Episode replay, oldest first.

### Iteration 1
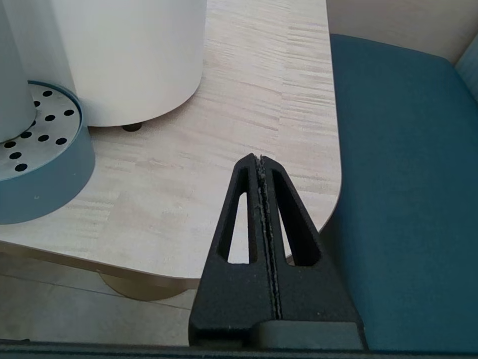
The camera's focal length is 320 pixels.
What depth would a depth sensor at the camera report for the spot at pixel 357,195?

About 66.0 centimeters

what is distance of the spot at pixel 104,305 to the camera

About 91.7 centimeters


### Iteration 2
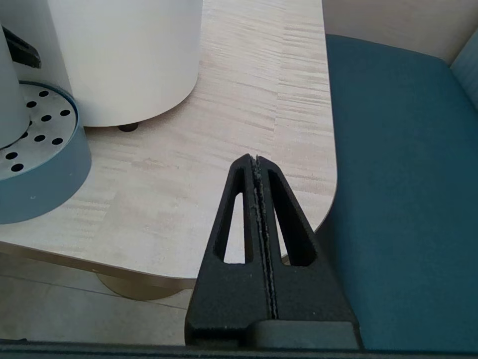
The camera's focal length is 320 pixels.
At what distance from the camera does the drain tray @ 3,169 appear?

About 21.4 centimeters

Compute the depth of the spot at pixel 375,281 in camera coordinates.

About 54.3 centimeters

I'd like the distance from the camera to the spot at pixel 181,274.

About 23.2 centimeters

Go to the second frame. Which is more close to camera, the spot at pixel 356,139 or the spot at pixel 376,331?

The spot at pixel 376,331

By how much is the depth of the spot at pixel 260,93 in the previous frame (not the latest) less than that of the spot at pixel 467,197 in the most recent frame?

30.5 centimeters

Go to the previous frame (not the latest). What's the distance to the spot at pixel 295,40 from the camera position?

About 49.1 centimeters

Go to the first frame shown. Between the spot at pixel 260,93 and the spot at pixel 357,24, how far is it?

About 98.8 centimeters

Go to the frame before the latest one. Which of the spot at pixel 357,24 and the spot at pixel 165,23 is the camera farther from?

The spot at pixel 357,24

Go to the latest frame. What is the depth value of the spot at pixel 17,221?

About 23.8 centimeters

